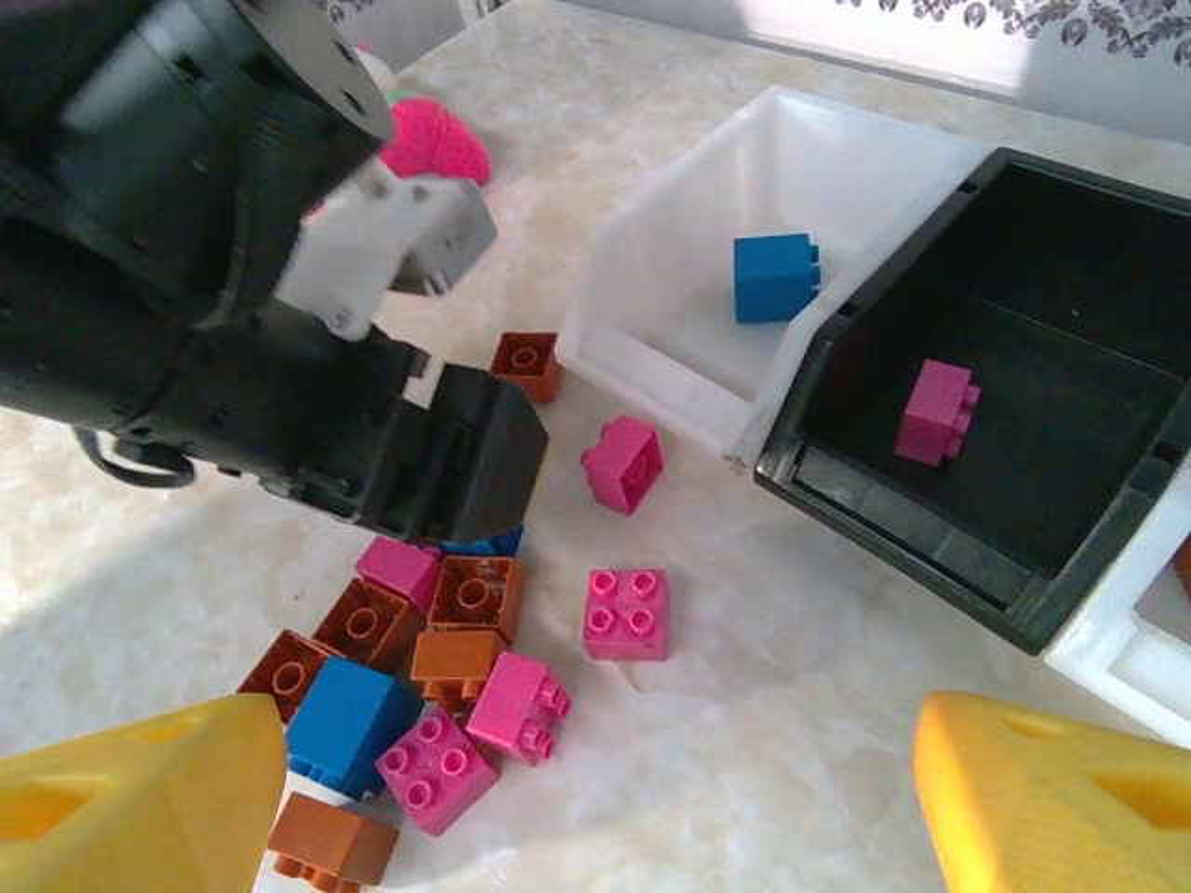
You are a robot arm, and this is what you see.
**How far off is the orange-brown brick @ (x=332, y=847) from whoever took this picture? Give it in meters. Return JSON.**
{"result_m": 0.245}

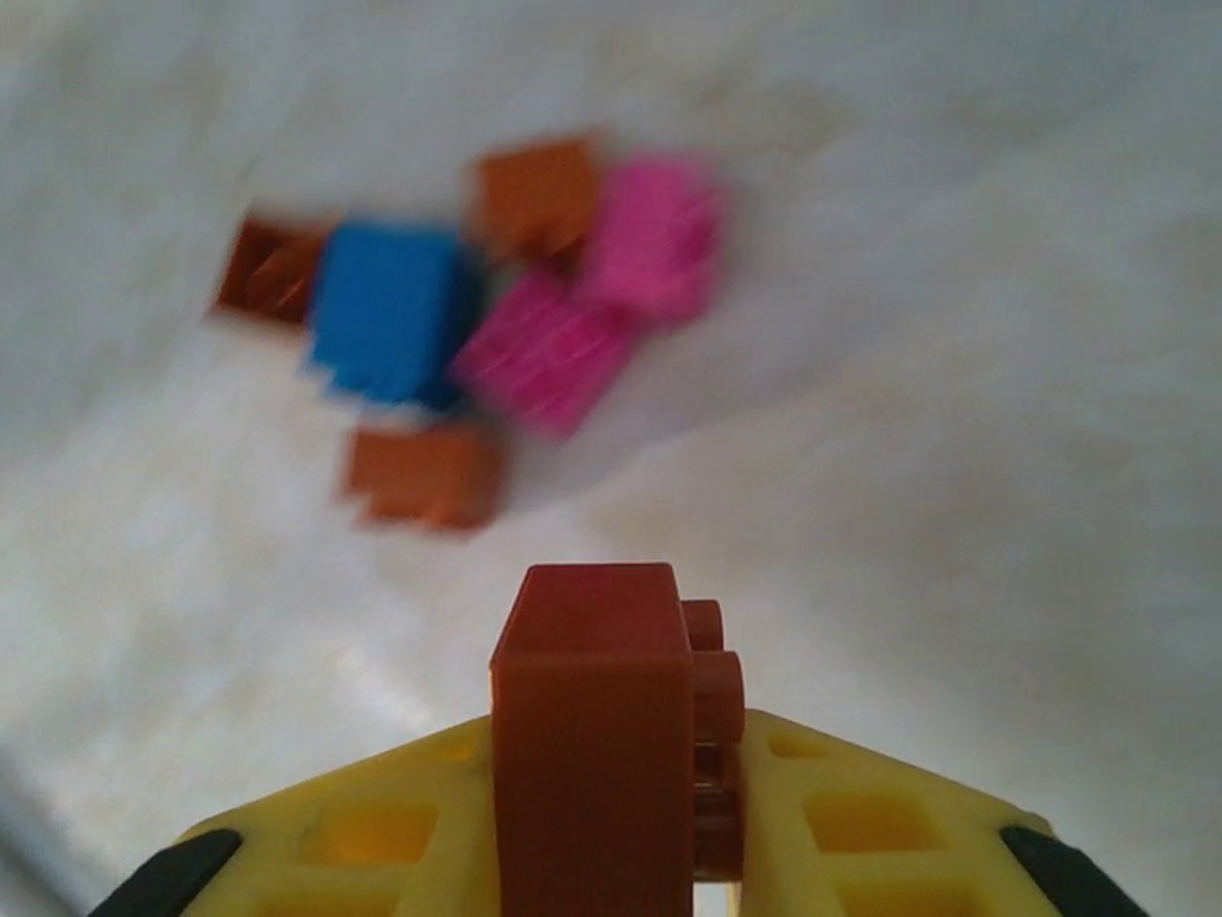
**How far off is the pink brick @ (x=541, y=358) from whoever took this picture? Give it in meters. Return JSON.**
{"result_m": 0.183}

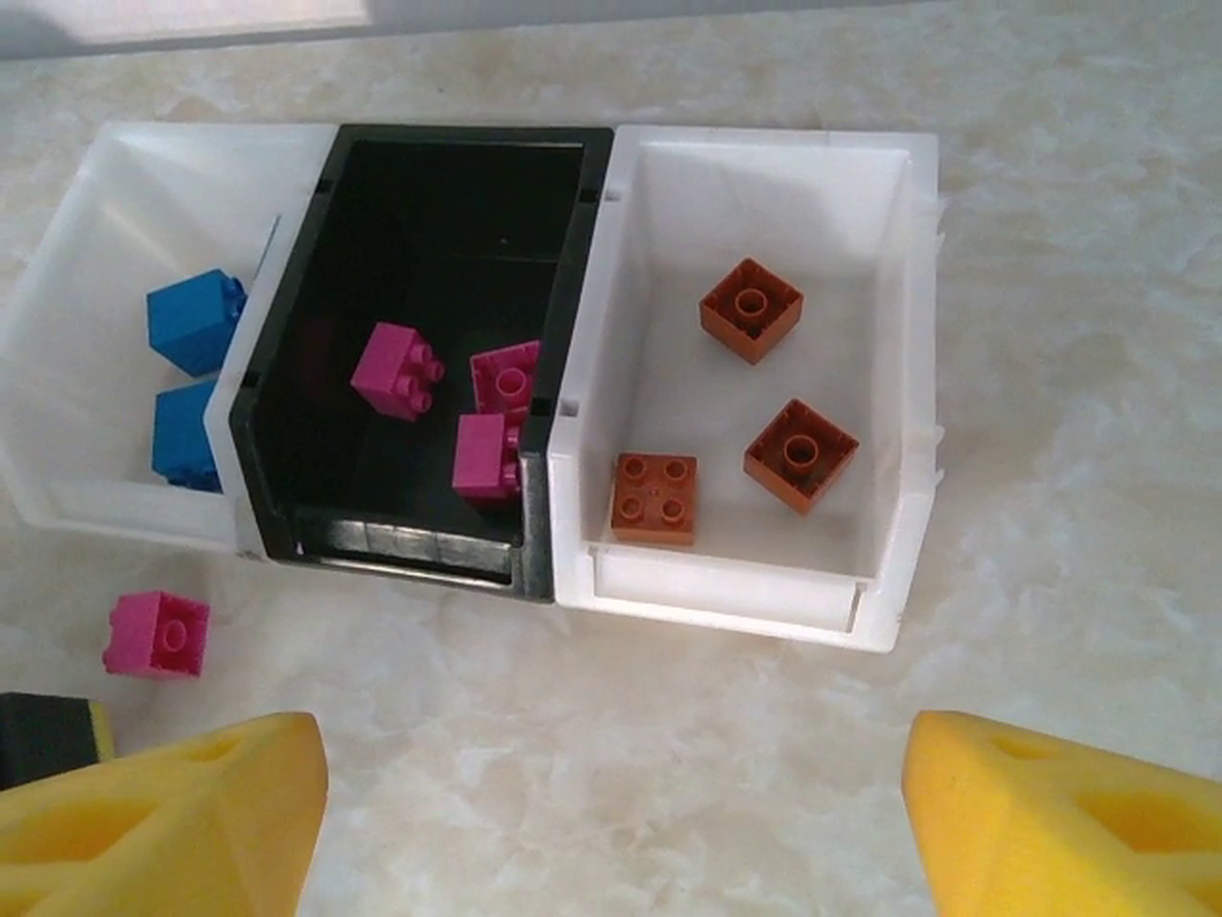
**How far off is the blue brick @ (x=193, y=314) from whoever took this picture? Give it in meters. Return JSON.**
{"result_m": 0.350}

